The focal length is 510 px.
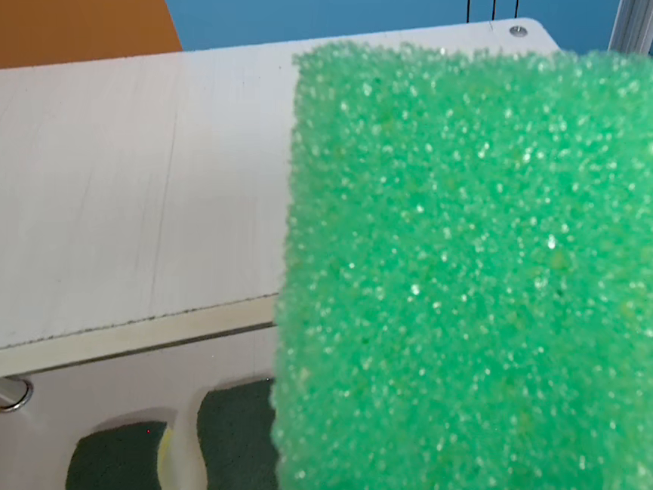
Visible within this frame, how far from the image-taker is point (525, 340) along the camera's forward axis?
0.075 m

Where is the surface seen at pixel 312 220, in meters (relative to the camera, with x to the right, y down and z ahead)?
(-0.001, -0.004, 0.088)

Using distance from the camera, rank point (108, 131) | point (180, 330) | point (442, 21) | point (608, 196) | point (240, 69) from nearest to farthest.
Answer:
point (608, 196)
point (180, 330)
point (108, 131)
point (240, 69)
point (442, 21)

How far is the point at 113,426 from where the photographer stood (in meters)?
0.491

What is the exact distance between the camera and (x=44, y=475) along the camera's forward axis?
1.645 ft

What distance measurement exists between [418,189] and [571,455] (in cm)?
4.6

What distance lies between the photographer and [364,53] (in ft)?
0.278

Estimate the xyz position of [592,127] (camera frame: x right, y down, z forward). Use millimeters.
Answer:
(40, -17, 70)

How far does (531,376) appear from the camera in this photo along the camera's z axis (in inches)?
2.92

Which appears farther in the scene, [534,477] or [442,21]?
[442,21]

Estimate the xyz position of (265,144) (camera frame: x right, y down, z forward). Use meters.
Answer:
(-0.028, -0.049, 0.284)

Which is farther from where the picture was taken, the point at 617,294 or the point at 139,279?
the point at 139,279

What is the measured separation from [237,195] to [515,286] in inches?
7.82

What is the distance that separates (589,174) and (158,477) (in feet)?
1.523

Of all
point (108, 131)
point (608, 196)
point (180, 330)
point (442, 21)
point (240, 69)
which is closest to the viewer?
point (608, 196)

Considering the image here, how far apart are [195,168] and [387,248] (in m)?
0.209

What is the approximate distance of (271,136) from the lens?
287 mm

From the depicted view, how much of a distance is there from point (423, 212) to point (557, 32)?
0.708 meters

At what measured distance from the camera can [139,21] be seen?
1.724 ft

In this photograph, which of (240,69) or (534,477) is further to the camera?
(240,69)

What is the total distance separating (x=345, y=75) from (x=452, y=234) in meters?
0.030

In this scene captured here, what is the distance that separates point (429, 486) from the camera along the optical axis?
0.078m

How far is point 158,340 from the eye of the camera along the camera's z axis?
0.742 feet
